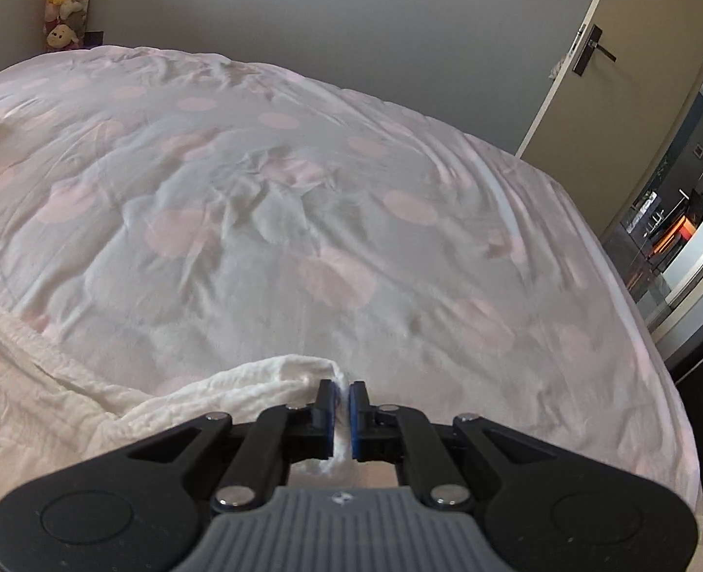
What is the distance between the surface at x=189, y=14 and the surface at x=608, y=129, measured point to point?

2.03 m

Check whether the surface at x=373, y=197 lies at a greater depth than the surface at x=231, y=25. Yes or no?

No

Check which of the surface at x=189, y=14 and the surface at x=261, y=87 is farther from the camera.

The surface at x=189, y=14

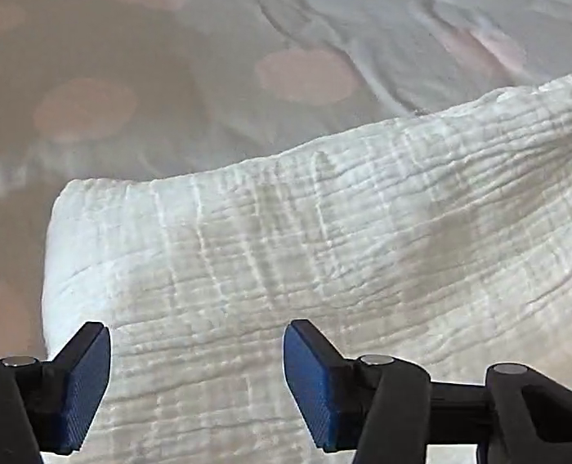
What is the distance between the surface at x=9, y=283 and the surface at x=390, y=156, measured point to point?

0.19 m

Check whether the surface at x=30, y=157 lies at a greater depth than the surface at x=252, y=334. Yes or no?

Yes

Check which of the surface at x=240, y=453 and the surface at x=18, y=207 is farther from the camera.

The surface at x=18, y=207

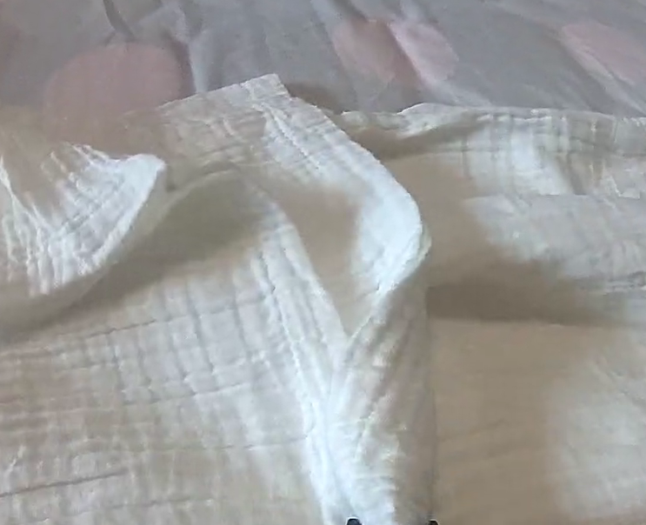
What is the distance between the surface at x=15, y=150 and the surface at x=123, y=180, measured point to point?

0.05 m

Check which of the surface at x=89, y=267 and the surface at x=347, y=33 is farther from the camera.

The surface at x=347, y=33

